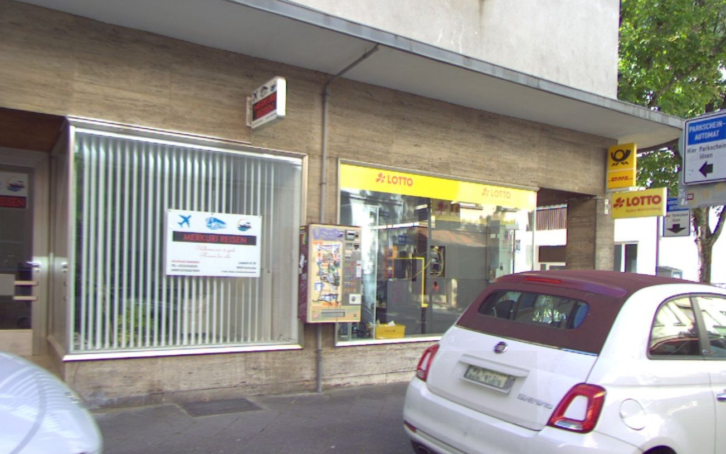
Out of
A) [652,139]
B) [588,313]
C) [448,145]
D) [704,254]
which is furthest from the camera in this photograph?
[704,254]

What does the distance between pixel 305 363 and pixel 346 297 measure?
0.88 m

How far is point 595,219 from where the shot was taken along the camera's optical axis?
30.9 feet

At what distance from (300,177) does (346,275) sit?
3.87ft

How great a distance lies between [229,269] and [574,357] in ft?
12.0

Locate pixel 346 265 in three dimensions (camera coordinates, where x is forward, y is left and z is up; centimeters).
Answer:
(606, 19, -40)

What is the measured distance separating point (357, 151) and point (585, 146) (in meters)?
4.43

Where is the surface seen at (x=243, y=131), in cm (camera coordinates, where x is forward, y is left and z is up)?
(580, 127, 97)

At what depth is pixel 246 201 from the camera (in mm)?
7443

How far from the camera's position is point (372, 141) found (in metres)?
6.78

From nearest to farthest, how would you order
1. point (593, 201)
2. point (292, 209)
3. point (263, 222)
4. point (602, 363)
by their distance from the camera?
point (602, 363) < point (292, 209) < point (263, 222) < point (593, 201)

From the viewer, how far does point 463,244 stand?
8.32 meters

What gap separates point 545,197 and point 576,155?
1412mm

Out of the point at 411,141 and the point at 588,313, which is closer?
the point at 588,313

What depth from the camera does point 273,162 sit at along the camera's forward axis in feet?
22.1

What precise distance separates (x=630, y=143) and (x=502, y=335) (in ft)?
22.6

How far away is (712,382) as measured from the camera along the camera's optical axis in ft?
11.2

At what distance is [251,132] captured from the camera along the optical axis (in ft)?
19.3

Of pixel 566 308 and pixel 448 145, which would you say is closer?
pixel 566 308

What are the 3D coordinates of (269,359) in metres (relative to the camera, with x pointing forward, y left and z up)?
(5.84, 1.02, -1.39)

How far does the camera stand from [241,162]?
24.9ft

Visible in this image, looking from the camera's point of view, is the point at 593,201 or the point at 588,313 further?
the point at 593,201

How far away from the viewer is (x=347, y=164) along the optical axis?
6.55 m
